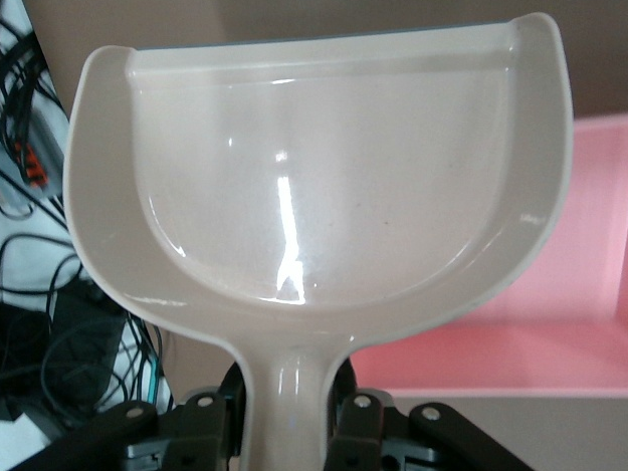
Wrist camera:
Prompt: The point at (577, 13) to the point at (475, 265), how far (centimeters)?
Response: Approximately 30.6 centimeters.

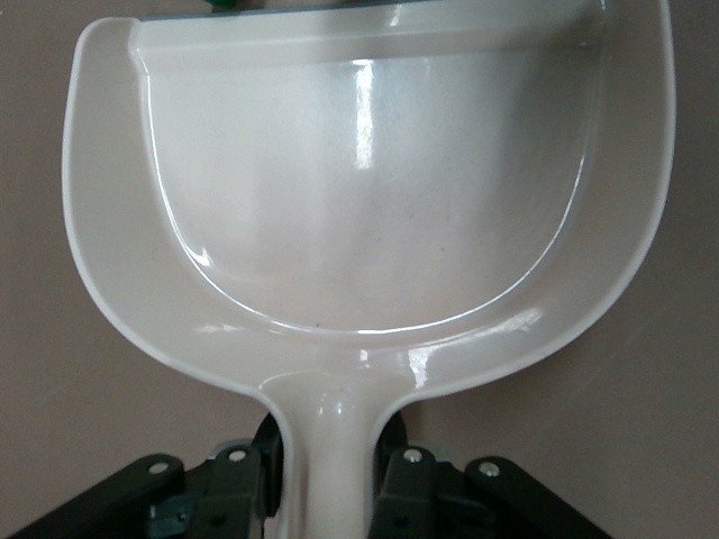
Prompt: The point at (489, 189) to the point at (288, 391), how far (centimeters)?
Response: Approximately 12.5 centimeters.

